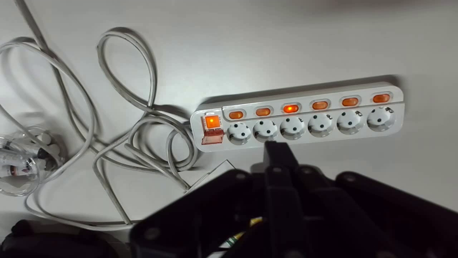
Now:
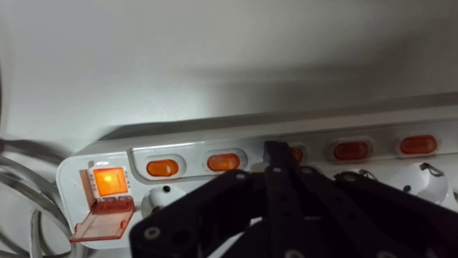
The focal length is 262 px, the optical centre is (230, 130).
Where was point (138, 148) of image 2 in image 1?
[225, 106]
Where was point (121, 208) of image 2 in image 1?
[217, 133]
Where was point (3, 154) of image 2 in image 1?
[157, 111]
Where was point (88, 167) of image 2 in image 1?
[204, 115]
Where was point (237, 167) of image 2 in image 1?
[269, 113]
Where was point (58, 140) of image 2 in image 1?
[182, 104]
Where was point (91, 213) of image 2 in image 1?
[204, 135]
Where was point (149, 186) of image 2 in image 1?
[230, 123]
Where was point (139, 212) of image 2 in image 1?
[225, 135]
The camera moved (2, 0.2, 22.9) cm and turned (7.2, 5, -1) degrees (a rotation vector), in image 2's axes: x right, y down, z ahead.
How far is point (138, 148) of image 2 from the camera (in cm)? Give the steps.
In image 1: (225, 106)
Lens distortion: small
Without the rotation = (225, 106) rotated by (-7.2, -5, 1) degrees = (202, 139)
Disparity in x = 202 - 138 = 64 px
Pixels from centre = 202 - 230 = -28 px
Depth = (focal length × move right - pixels from centre × move ahead) / disparity = (262 × 2 - (-28) × 22.9) / 64 = (524 - (-641.2)) / 64 = 1165.2 / 64 = 18.2 cm
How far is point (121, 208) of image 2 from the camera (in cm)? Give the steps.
In image 1: (217, 133)
Lens distortion: small
Without the rotation = (217, 133) rotated by (-7.2, -5, 1) degrees = (193, 166)
Disparity in x = 193 - 121 = 72 px
Pixels from centre = 193 - 230 = -37 px
Depth = (focal length × move right - pixels from centre × move ahead) / disparity = (262 × 2 - (-37) × 22.9) / 72 = (524 - (-847.3)) / 72 = 1371.3 / 72 = 19.0 cm
